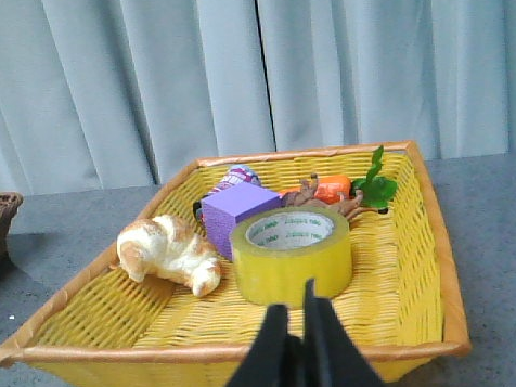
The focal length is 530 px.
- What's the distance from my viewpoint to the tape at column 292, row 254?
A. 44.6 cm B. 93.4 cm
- A.
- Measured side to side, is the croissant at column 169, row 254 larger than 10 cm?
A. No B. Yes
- A.
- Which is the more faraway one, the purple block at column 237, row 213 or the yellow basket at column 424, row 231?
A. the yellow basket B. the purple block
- B.
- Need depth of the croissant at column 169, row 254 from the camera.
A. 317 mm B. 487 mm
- B.
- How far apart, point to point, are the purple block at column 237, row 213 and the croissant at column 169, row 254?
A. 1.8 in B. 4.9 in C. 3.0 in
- C.
